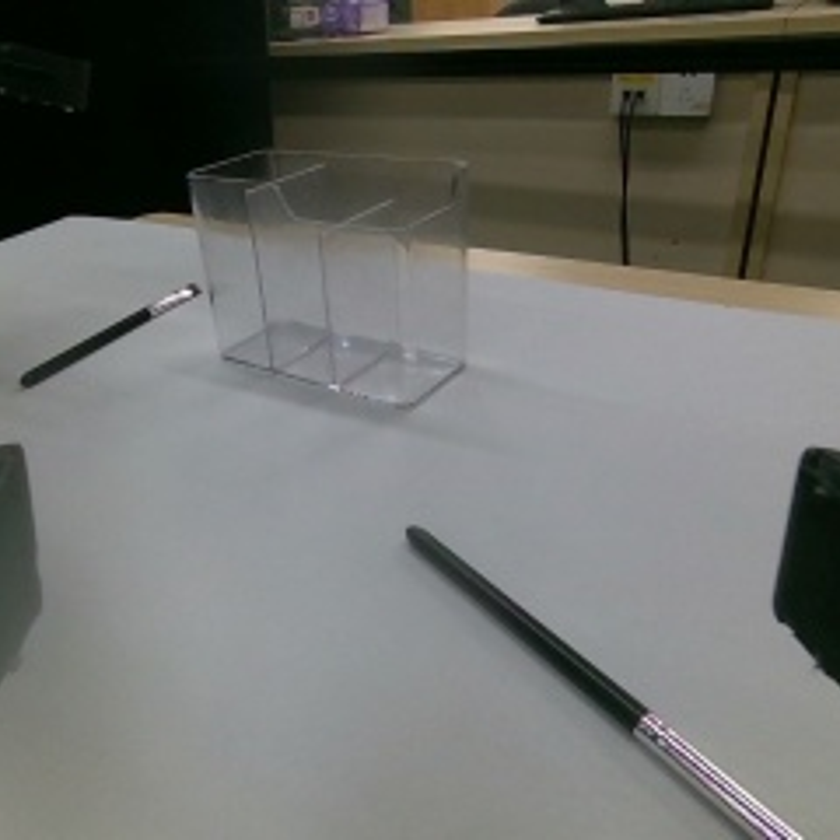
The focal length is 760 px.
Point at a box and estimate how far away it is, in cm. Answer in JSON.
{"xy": [327, 229], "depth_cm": 33.0}
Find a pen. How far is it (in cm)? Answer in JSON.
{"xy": [589, 680], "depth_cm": 20.5}
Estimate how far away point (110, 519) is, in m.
0.30
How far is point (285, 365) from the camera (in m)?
0.39
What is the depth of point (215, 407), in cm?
37.2
